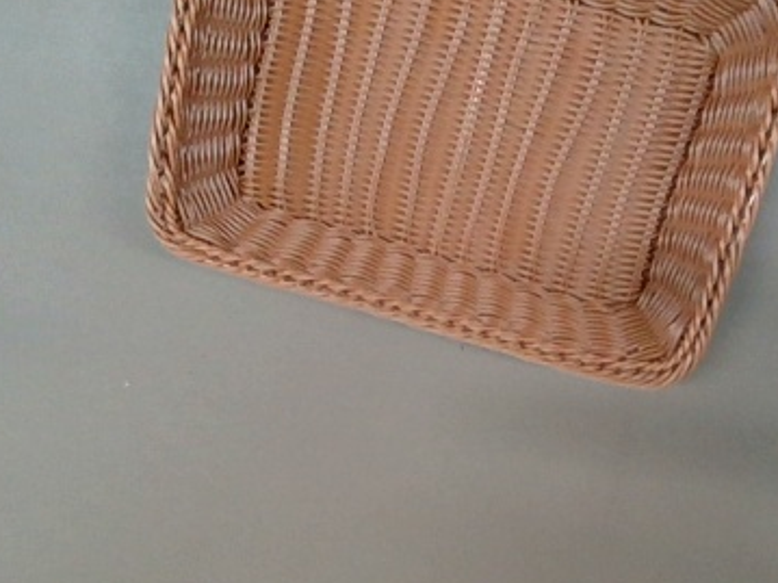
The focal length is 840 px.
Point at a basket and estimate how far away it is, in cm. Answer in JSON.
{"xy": [477, 109], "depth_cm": 52.8}
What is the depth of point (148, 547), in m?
0.624
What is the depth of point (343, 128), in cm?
53.6
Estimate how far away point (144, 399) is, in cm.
59.4
